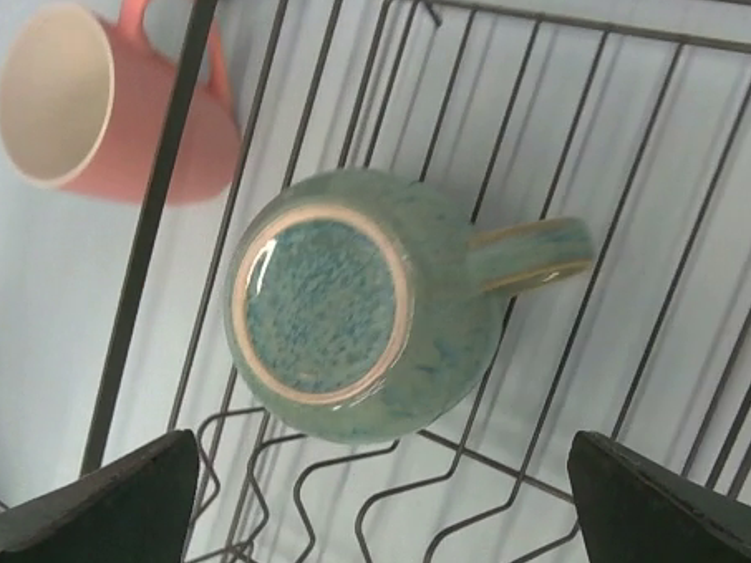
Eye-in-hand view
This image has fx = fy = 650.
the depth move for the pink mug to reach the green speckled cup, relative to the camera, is closer
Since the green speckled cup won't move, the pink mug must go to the right in the image to meet it.
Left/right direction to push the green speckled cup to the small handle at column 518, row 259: right.
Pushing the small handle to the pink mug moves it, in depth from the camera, farther
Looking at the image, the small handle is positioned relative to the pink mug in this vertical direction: down.
